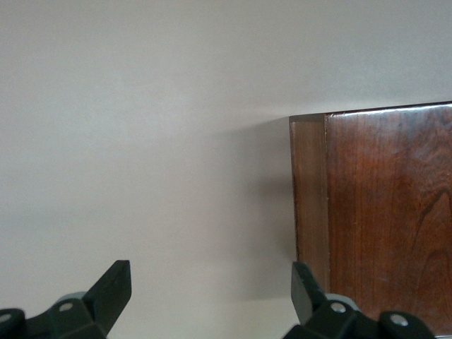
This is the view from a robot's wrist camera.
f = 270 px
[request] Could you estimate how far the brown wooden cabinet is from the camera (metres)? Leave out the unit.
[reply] 0.365
